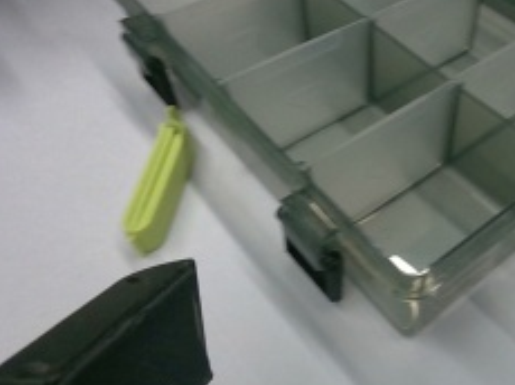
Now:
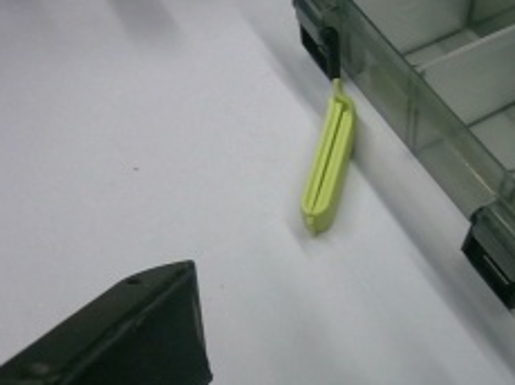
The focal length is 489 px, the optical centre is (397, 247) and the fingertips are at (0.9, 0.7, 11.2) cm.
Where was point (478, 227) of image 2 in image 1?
[285, 224]
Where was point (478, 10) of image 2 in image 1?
[311, 34]
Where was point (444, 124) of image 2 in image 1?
[245, 130]
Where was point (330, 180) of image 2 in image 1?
[155, 199]
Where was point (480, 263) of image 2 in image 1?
[299, 260]
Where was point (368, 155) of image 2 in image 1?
[205, 175]
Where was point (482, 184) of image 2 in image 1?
[278, 181]
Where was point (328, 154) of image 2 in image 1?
[156, 176]
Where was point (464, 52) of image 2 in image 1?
[267, 65]
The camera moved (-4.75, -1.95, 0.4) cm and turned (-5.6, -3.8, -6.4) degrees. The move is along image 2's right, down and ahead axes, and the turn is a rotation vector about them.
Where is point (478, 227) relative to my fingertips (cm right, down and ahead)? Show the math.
Same point in image 1: (285, 224)
Lens distortion: small
Corrected for the turn = (285, 224) rotated by (5.6, 3.8, 6.4) degrees = (324, 166)
Parallax in x = 324 − 478 = -154 px
Pixels from centre = 324 − 397 = -73 px
Depth = (focal length × move right − pixels from centre × move ahead) / parallax = (489 × (-4.75) − (-73) × 0.4) / (-154) = (-2322.75 − (-29.2)) / (-154) = -2293.55 / (-154) = 14.9 cm
Right of the camera = (x − centre x) × depth / focal length = (478 − 397) × 14.9 / 489 = 2.5 cm
Down from the camera = (y − centre y) × depth / focal length = (227 − 247) × 14.9 / 489 = -0.6 cm
From the fingertips = (right, down, depth) − fingertips = (2.5, -0.6, 14.9) − (0.9, 0.7, 11.2) = (1.6, -1.3, 3.7) cm
If I closed now, would that point be between the fingertips? no
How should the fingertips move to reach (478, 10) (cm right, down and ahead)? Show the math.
Same point in image 1: (311, 34)
Lens distortion: small
Corrected for the turn = (311, 34) rotated by (5.6, 3.8, 6.4) degrees = (369, -30)
Parallax in x = 369 − 478 = -109 px
Pixels from centre = 369 − 397 = -28 px
Depth = (focal length × move right − pixels from centre × move ahead) / parallax = (489 × (-4.75) − (-28) × 0.4) / (-109) = (-2322.75 − (-11.2)) / (-109) = -2311.55 / (-109) = 21.2 cm
Right of the camera = (x − centre x) × depth / focal length = (478 − 397) × 21.2 / 489 = 3.5 cm
Down from the camera = (y − centre y) × depth / focal length = (10 − 247) × 21.2 / 489 = -10.3 cm
From the fingertips = (right, down, depth) − fingertips = (3.5, -10.3, 21.2) − (0.9, 0.7, 11.2) = (2.6, -11.0, 10.0) cm
If I closed now, would that point be between the fingertips? no
